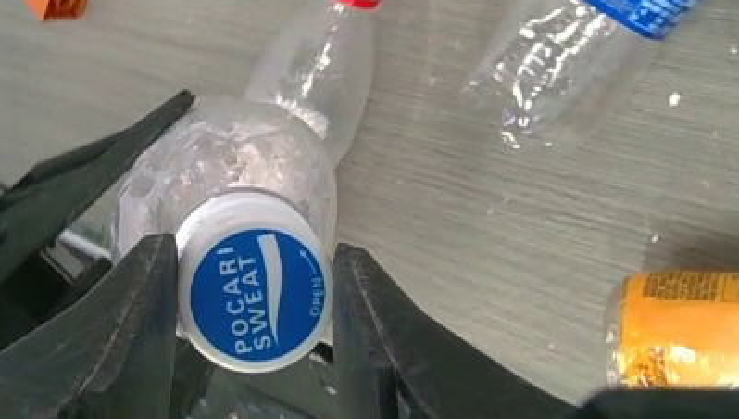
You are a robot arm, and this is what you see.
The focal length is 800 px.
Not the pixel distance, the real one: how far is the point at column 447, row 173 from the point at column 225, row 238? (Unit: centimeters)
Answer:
That's roughly 28.9cm.
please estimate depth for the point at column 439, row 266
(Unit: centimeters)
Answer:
The point at column 439, row 266 sits about 43.8cm away.
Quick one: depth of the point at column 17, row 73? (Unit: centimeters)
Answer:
61.5cm from the camera.
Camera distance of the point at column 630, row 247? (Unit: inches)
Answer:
It's roughly 14.9in from the lens.
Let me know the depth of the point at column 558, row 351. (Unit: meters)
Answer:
Roughly 0.413m from the viewpoint.
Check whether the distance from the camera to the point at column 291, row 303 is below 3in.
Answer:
No
